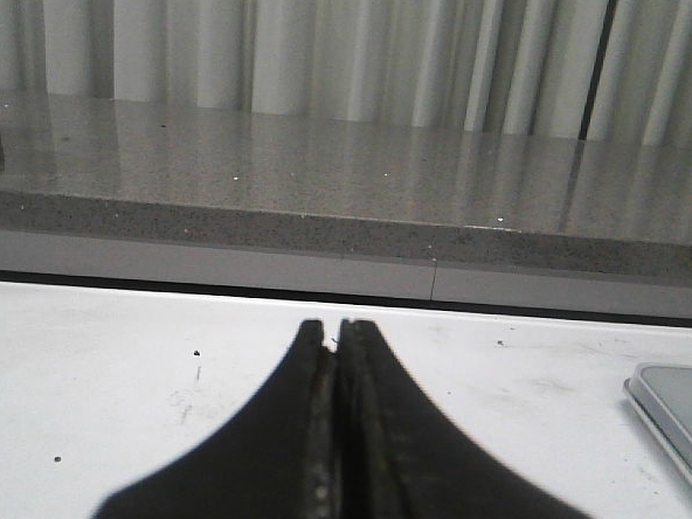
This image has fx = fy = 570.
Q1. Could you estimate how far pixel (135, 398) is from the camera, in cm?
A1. 43.2cm

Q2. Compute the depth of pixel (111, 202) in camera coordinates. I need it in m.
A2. 0.562m

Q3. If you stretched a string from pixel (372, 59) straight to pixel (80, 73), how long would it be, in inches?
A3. 21.8in

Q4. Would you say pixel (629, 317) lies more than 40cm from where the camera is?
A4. yep

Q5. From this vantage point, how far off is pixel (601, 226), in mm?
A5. 609mm

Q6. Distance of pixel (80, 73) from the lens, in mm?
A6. 1076mm

